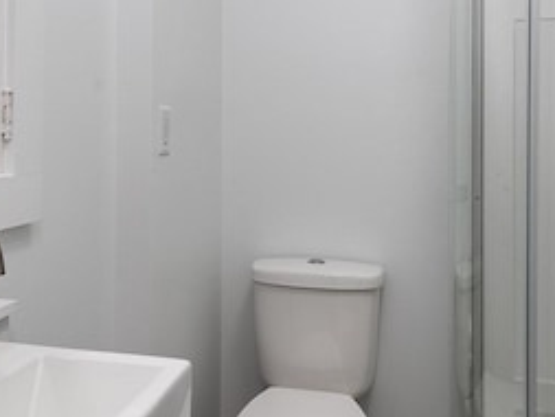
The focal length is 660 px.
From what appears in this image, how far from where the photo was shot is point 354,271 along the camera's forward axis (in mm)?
1961

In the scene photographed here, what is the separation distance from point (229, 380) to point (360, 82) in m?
1.04

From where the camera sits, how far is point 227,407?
2.21m

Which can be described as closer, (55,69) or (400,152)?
(55,69)

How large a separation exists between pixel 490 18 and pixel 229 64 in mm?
859

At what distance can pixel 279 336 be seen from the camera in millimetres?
1958

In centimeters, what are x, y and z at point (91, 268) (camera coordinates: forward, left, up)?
(149, 43, -13)

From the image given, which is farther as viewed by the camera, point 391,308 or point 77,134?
point 391,308

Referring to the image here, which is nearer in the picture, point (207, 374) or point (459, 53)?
point (459, 53)

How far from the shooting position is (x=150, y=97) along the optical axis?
1534 millimetres

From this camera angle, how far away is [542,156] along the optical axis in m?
1.43

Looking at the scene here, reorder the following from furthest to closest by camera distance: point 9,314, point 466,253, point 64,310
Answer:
point 466,253, point 64,310, point 9,314

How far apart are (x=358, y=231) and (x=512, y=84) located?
739 mm

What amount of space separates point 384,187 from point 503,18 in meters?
0.69

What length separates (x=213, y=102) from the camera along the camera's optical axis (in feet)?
6.65

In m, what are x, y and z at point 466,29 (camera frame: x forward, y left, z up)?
(1.66, -0.47, 0.45)

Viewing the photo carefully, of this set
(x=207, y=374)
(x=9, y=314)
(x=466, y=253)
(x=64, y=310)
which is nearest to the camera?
(x=9, y=314)

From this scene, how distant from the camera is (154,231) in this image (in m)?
1.58

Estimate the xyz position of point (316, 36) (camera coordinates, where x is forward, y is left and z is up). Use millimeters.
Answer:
(2034, -120, 542)

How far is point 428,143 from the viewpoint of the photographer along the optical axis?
2009 millimetres

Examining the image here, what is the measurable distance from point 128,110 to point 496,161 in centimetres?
86

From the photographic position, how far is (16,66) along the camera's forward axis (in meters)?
1.13

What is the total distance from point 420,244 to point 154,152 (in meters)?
0.89
